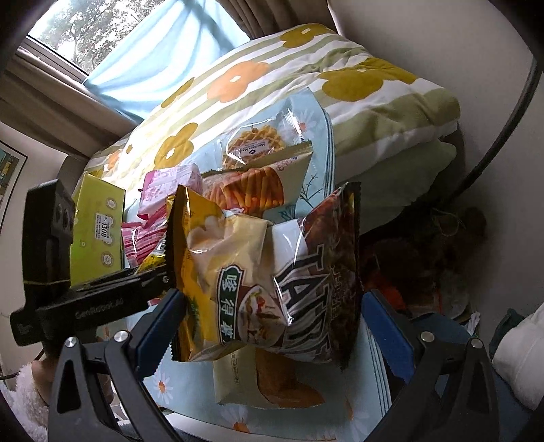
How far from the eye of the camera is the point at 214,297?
3.75 inches

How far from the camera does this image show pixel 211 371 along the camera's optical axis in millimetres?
191

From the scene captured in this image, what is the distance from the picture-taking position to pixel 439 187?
42.3cm

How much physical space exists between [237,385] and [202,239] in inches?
4.56

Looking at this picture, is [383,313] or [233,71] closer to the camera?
[383,313]

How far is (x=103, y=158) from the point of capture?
1033mm

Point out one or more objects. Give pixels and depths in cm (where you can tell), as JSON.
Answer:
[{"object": "yellow-green box", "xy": [98, 224], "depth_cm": 29.4}, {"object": "pale bag", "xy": [261, 384], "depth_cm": 12.0}, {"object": "yellow-and-brown chip bag", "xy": [265, 282], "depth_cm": 9.4}, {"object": "flowered quilt", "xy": [305, 84]}]

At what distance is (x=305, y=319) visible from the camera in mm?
94

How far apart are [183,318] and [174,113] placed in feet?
3.268

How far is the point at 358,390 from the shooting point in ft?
0.363

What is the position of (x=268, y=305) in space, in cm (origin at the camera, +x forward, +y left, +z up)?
(9.2, 0.2, -3.4)

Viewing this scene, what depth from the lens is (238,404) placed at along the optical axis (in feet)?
0.421

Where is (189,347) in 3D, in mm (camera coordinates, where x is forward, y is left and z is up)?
(103, 49, -68)

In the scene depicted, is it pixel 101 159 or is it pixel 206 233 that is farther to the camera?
pixel 101 159

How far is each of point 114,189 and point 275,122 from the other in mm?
367

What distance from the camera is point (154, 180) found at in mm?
251

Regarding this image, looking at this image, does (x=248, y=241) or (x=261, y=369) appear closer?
(x=248, y=241)

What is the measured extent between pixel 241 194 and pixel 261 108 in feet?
1.667
